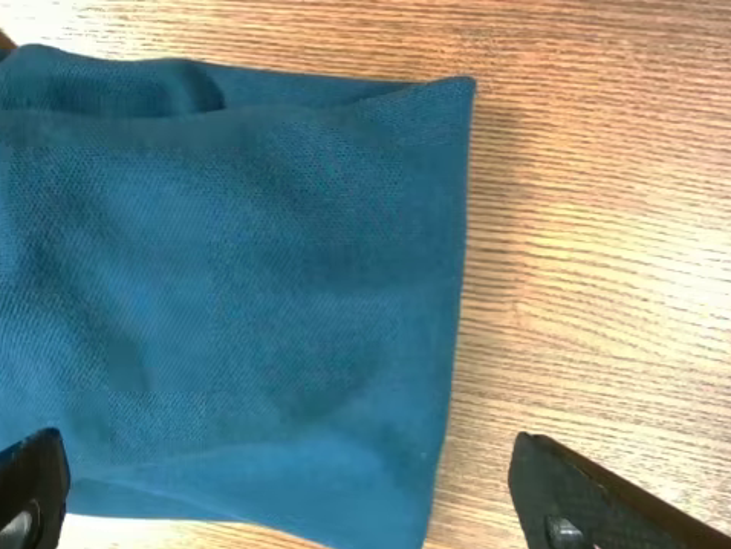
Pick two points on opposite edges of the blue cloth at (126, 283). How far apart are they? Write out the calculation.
Actual span ≈ 18.0 cm
Edge pixels: (107, 514), (145, 62)
Span in the image = √((145 − 107)² + (514 − 62)²) = 454 px
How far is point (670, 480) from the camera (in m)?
0.177
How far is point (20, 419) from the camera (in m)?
0.173
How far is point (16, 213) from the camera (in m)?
0.152
